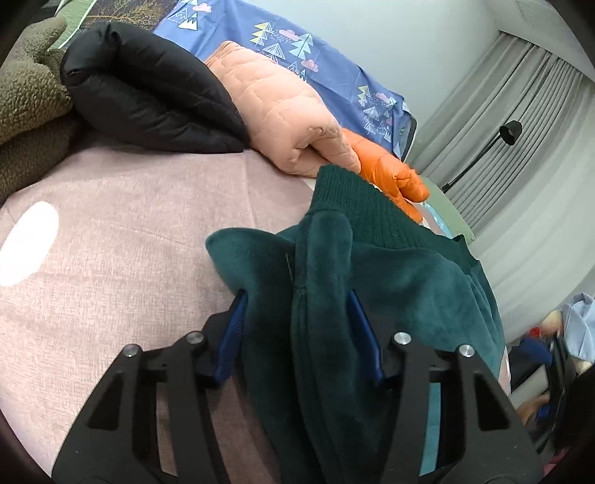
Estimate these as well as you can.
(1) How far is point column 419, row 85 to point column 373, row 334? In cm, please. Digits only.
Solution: 172.9
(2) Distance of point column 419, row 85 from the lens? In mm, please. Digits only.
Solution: 1156
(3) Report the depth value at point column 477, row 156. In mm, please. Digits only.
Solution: 1082
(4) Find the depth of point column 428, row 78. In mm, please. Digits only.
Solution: 1116
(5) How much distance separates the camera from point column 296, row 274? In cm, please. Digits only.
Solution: 12.0
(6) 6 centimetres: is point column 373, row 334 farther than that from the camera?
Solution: Yes.
